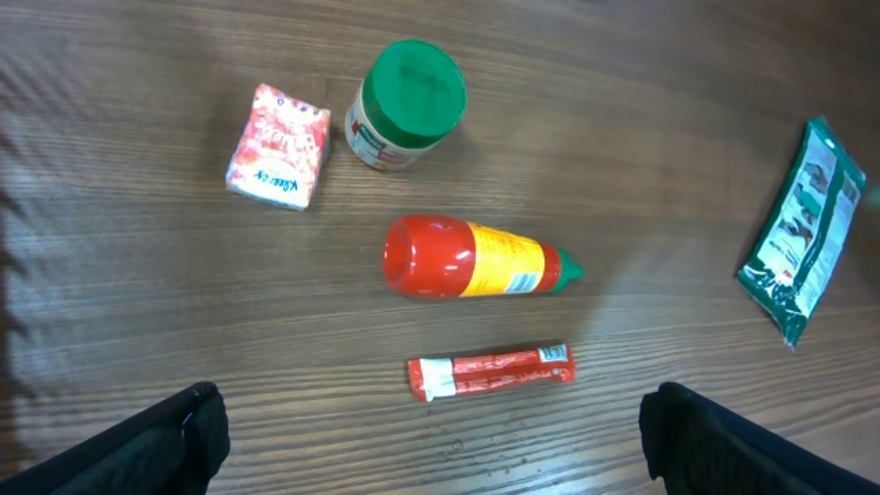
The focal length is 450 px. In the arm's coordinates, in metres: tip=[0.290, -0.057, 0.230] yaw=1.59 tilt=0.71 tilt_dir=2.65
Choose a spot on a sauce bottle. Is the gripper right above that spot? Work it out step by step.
Sauce bottle: pixel (454, 259)
Where the gripper would land: (306, 340)
Offset right in the image ≈ 0.090 m
Offset up in the image ≈ 0.057 m
Image right, in the arm's axes = (cos(yaw), sin(yaw)) = (cos(1.59), sin(1.59)) = (-0.019, 1.000)
Image up, in the arm's axes = (-sin(yaw), cos(yaw)) = (-1.000, -0.019)
Move = offset right * image right + offset up * image up = 0.090 * (-0.019, 1.000) + 0.057 * (-1.000, -0.019) = (-0.059, 0.089) m
Target = tip + move = (0.290, -0.057) + (-0.059, 0.089) = (0.231, 0.032) m
Distance to move = sqrt((-0.059)^2 + 0.089^2) = 0.107 m
Lined up (within 0.02 m)? 0.107 >= 0.02, so no
